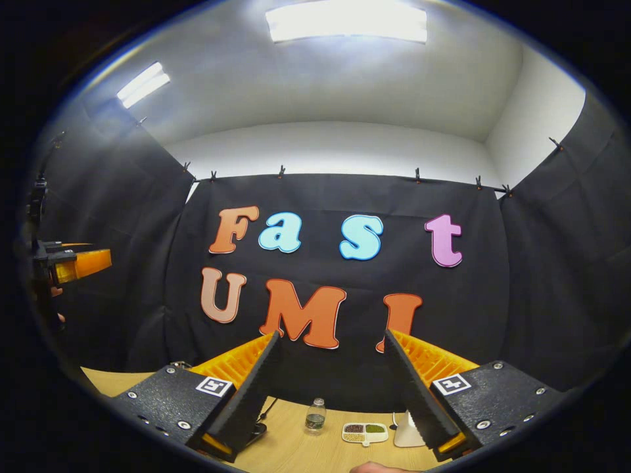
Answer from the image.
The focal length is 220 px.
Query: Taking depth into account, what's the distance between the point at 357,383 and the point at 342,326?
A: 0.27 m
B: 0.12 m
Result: A
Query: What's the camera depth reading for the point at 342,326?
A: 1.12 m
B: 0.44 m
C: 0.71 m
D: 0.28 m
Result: C
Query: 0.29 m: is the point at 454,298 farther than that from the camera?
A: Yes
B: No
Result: A
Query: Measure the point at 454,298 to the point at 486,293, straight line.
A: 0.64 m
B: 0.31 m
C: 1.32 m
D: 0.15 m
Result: D
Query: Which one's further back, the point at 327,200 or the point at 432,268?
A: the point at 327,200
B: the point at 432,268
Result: A
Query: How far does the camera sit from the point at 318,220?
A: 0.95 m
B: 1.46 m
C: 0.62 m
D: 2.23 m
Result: A
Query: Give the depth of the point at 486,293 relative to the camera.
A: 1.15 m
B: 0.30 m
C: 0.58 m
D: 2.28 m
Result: C
